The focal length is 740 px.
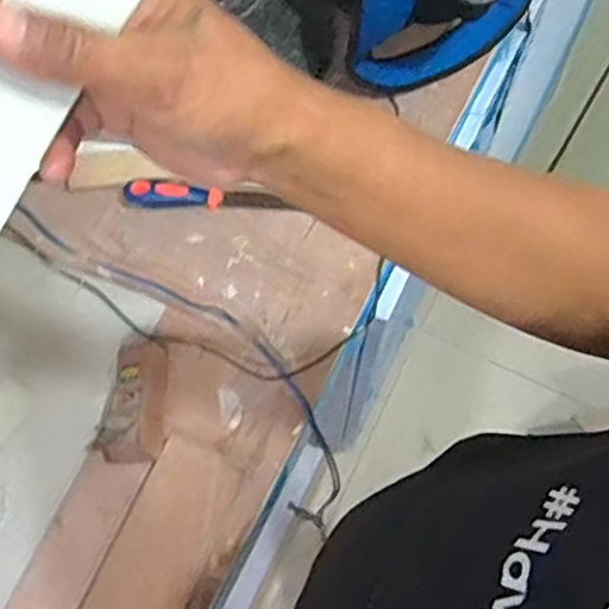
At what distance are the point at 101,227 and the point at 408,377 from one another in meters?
0.894

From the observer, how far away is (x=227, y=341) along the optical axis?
0.755m

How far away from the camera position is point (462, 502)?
20.76 inches

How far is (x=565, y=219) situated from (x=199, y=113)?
0.194 m

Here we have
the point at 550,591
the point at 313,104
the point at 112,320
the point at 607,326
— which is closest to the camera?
the point at 550,591

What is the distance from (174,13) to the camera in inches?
10.95

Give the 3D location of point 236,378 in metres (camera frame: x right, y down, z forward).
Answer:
(-0.068, 0.074, 0.737)

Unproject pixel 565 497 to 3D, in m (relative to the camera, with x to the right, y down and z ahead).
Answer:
(0.103, 0.076, 0.297)

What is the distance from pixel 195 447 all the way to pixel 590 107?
0.956m

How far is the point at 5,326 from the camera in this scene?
2.427 feet

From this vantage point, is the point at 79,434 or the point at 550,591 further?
the point at 79,434

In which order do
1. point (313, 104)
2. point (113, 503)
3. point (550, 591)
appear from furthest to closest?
point (113, 503), point (313, 104), point (550, 591)

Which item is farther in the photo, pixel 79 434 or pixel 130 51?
pixel 79 434

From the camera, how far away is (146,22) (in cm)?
27.7

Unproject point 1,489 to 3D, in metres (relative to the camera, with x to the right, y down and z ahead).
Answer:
(-0.288, 0.176, 0.706)

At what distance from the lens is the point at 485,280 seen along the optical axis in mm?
373

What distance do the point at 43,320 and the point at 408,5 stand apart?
1.648ft

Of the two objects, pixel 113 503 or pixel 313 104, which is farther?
pixel 113 503

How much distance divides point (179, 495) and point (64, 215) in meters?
0.333

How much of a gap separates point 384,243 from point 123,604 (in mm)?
449

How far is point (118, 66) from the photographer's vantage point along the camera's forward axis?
0.265 m

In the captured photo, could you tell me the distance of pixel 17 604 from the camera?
659 mm

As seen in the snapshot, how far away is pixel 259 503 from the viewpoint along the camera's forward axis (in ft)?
2.299
